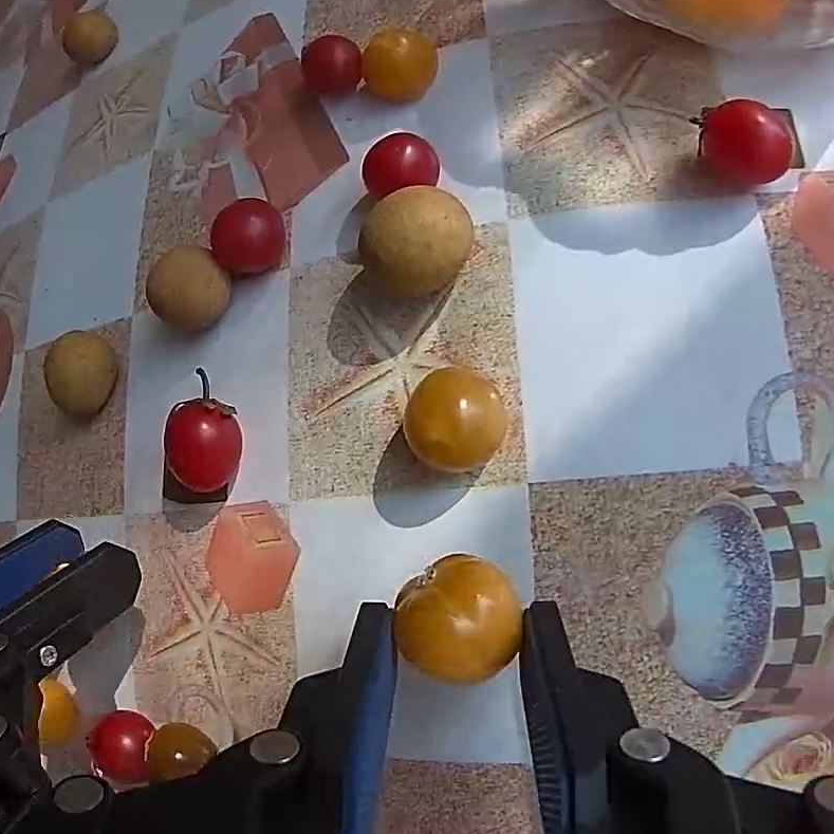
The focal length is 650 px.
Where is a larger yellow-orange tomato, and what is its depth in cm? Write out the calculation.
Position in the image: (456, 614)
Endpoints: (393, 618), (521, 618)
Size in pixels = 521 - 393 = 128 px
Actual size ~ 2.3 cm
Distance = focal length * actual size / size in pixels = 650 * 2.3 / 128 = 11.7 cm
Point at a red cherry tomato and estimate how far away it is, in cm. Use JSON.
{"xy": [403, 161], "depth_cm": 14.8}
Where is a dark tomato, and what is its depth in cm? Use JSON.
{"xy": [249, 237], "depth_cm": 16.1}
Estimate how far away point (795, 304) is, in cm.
13.2
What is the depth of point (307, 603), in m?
0.16
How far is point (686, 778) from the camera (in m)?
0.07
